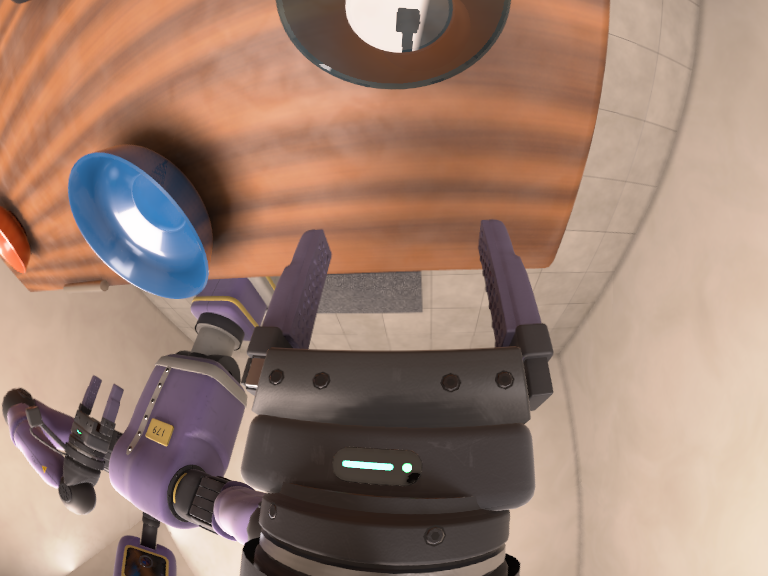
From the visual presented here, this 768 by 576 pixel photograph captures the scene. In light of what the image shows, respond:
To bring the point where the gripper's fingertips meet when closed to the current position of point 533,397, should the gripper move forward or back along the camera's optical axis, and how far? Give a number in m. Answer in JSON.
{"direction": "back", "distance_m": 0.060}

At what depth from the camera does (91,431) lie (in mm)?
211

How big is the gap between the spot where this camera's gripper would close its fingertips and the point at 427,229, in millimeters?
111

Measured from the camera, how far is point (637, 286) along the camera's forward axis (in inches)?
43.89

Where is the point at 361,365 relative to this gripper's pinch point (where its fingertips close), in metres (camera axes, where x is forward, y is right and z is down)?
(-0.058, -0.014, 0.042)

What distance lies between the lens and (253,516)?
0.180 meters

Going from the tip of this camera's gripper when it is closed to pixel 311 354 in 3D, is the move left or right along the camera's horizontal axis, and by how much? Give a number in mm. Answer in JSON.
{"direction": "left", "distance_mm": 27}

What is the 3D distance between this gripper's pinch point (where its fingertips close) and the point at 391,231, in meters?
0.112

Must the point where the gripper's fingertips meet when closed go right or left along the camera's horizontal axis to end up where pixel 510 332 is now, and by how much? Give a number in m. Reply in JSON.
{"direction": "right", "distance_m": 0.030}

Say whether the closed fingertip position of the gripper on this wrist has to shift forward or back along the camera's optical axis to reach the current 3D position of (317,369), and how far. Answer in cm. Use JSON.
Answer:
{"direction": "back", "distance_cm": 5.7}

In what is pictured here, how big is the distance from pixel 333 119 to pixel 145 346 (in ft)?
8.842

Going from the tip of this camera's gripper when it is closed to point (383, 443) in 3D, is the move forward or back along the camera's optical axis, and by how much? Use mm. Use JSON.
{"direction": "back", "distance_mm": 72}

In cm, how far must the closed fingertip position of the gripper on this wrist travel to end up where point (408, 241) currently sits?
11.8

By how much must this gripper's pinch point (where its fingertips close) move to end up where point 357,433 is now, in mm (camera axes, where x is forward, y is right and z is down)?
(-69, -14, 55)

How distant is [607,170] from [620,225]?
0.358 m

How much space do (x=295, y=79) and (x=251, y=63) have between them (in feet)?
0.107

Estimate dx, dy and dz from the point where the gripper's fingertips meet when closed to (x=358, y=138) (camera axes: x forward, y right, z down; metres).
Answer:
(0.047, -0.025, -0.076)

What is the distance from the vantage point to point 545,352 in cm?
7.3

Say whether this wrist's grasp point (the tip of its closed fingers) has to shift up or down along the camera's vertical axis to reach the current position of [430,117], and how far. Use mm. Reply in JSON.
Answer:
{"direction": "up", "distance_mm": 84}

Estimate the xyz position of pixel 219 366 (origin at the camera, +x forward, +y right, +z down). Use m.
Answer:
(0.479, -0.312, 0.149)
